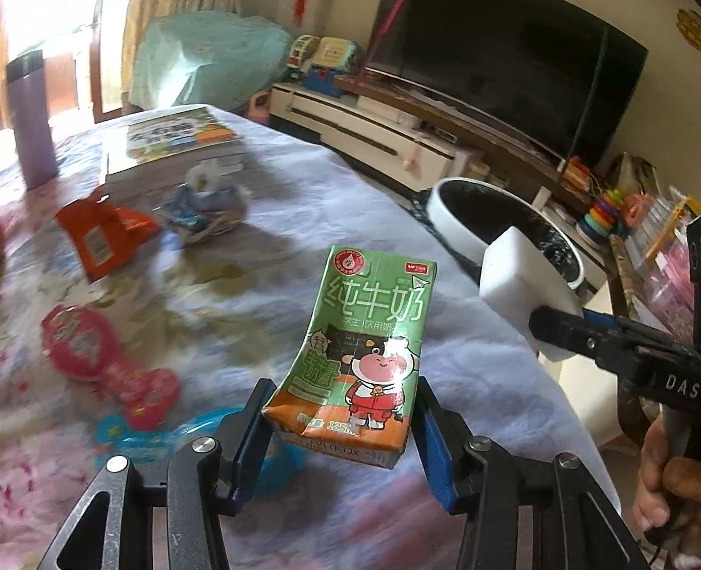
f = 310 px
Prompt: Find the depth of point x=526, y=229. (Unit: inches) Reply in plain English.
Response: That's 14.7in.

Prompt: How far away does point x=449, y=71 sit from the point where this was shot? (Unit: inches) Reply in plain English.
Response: 43.4in or so.

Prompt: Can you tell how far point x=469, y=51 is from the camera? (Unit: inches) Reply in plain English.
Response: Its depth is about 39.1in.

